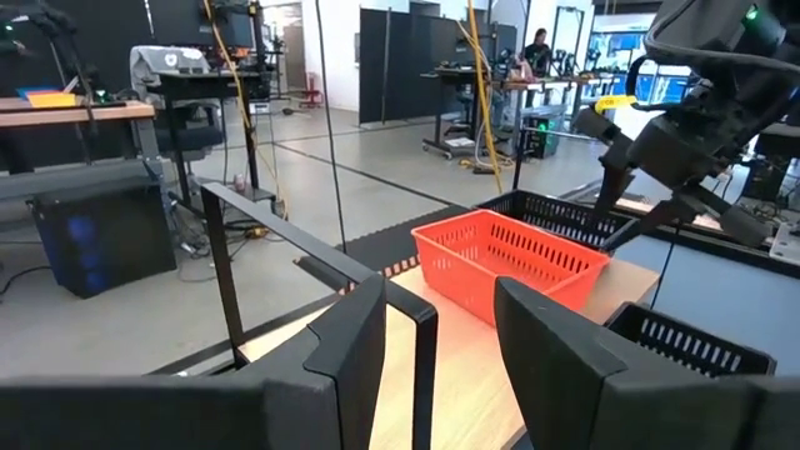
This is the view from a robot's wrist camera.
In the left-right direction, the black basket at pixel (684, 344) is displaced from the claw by twenty-four centimetres to the right.
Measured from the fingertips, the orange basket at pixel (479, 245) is thirty-seven centimetres away.
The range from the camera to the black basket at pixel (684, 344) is thirty-five centimetres.
